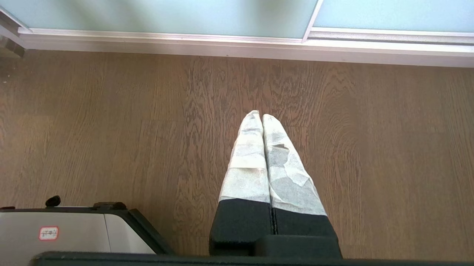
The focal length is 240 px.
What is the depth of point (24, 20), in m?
0.673
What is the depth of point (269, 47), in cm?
72.0
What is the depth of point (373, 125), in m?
0.722
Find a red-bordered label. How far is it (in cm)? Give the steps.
Location: (48, 233)
Endpoints: (38, 233), (58, 233)
Size in pixels = 58 - 38 = 20 px
Physical size: about 3.4 cm
Depth = focal length * physical size / size in pixels = 240 * 3.4 / 20 = 40.8 cm
